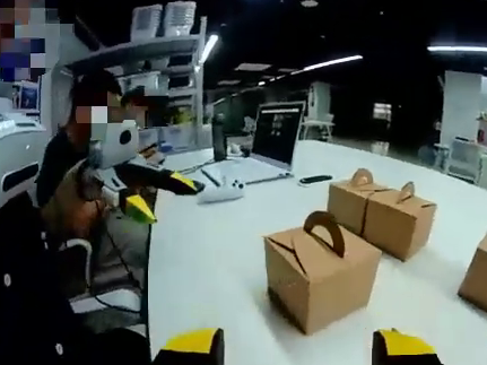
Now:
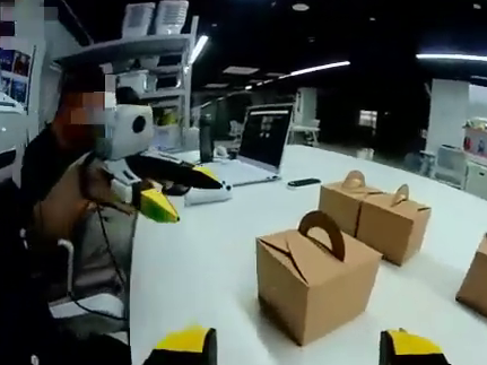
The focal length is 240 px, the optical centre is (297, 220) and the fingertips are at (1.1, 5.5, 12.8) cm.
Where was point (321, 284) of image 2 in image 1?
[321, 280]
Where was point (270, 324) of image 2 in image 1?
[278, 315]
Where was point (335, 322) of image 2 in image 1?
[337, 314]
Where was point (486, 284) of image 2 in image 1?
[486, 281]
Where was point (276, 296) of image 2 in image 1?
[283, 290]
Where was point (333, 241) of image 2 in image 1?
[334, 239]
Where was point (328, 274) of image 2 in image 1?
[328, 270]
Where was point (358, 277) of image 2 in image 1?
[358, 273]
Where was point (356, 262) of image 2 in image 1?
[356, 259]
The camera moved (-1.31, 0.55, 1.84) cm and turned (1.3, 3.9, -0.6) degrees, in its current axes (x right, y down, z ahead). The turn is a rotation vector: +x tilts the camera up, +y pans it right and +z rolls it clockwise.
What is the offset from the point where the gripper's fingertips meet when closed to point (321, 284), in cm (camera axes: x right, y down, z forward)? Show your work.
In image 1: (321, 280)
Lens distortion: small
Corrected for the turn = (321, 280) rotated by (-1.3, -3.9, 0.6) degrees = (304, 286)
Shift in x = 304 − 321 = -17 px
Pixels from centre = 304 − 297 = 7 px
Depth = (focal length × move right − pixels from centre × move ahead) ÷ shift = (240 × (-1.31) − 7 × 1.84) ÷ (-17) = (-314.4 − 12.88) ÷ (-17) = -327.28 ÷ (-17) = 19.3 cm
Right of the camera ≈ 2.0 cm
Down from the camera ≈ 5.3 cm
Offset = (right, down, depth) − fingertips = (2.0, 5.3, 19.3) − (1.1, 5.5, 12.8) = (0.9, -0.2, 6.5) cm
Between the fingers? no
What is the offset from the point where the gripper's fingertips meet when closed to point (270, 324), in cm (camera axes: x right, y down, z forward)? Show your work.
In image 1: (278, 315)
Lens distortion: too large to triangulate
Depth ≈ 24.2 cm
Right of the camera ≈ -3.0 cm
Down from the camera ≈ 11.4 cm
Offset = (right, down, depth) − fingertips = (-3.0, 11.4, 24.2) − (1.1, 5.5, 12.8) = (-4.1, 5.9, 11.4) cm
Between the fingers? no
